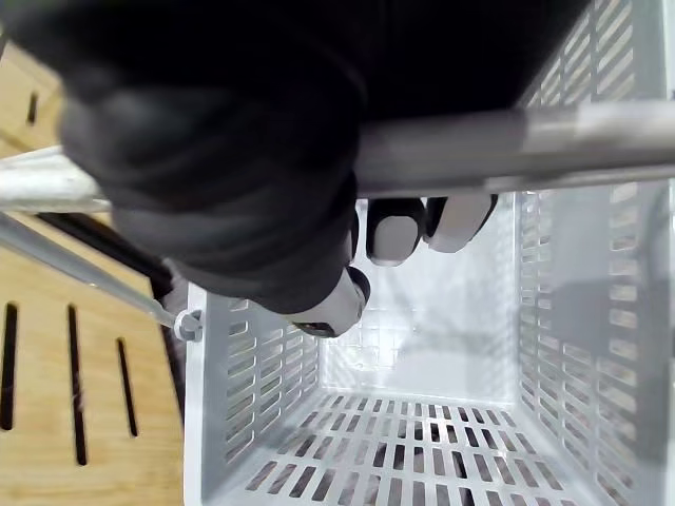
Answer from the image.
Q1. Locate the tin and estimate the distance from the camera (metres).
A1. No tin in view.

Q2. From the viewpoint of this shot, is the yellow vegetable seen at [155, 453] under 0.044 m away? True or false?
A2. Not in view.

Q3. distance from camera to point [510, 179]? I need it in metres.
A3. ~0.064 m.

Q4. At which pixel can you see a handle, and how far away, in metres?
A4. [591, 137], 0.056 m

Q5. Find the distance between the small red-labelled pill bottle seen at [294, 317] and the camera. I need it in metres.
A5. No small red-labelled pill bottle visible.

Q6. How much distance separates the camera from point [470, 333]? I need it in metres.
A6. ~0.338 m.

